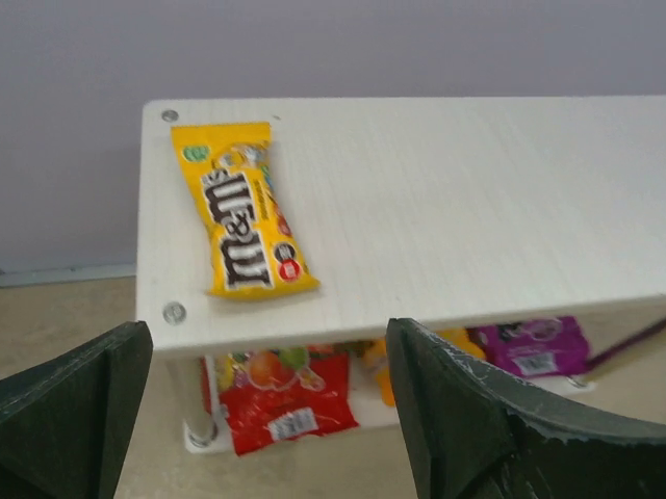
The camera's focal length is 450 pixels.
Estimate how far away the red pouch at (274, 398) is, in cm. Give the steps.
Real size ≈ 13.2 cm
Endpoints: (221, 407), (347, 386)
Apparent size = √((347 - 221)² + (407 - 386)²) = 128 px
Depth = focal length · real size / apparent size = 450 · 13.2 / 128 = 46.4 cm
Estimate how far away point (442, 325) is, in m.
0.260
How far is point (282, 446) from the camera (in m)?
0.535
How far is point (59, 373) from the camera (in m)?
0.095
